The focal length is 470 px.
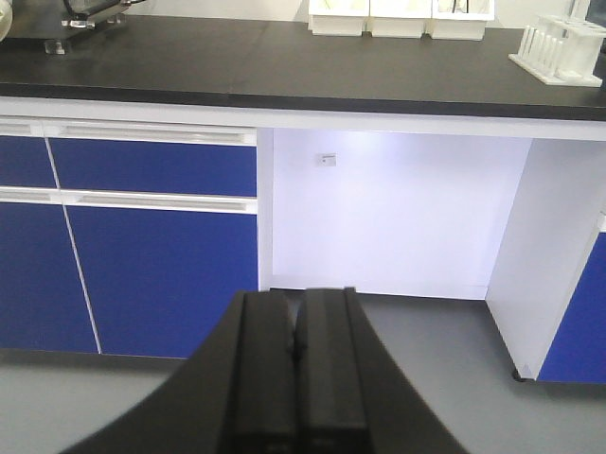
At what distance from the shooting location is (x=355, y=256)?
135.2 centimetres

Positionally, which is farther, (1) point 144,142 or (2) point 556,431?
(2) point 556,431

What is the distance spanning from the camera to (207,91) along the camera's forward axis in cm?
80.6

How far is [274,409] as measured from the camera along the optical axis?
0.077 meters

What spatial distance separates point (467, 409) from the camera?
1.067 m

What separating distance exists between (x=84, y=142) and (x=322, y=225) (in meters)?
0.661

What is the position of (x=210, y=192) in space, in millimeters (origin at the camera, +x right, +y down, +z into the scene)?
(-164, -28, 917)

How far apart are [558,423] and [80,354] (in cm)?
113.3

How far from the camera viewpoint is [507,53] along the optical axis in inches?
44.03

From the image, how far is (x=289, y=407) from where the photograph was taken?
78mm

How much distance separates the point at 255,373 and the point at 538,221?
46.03 inches

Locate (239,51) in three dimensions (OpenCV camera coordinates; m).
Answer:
(-0.125, -0.352, 1.063)

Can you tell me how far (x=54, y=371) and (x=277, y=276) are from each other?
62.0 cm

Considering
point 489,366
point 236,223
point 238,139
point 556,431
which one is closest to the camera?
point 238,139

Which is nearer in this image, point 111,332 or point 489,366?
point 111,332

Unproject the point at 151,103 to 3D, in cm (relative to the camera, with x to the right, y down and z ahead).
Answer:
(-24.7, -17.9, 81.6)

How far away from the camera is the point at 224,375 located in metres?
0.080

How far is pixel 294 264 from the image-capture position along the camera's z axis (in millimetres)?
1374

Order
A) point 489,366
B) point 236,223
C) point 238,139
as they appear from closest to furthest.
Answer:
point 238,139 → point 236,223 → point 489,366

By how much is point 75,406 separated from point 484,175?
1.126m

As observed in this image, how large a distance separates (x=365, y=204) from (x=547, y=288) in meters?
0.467

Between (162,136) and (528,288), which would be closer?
(162,136)

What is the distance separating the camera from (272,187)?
1.187 metres
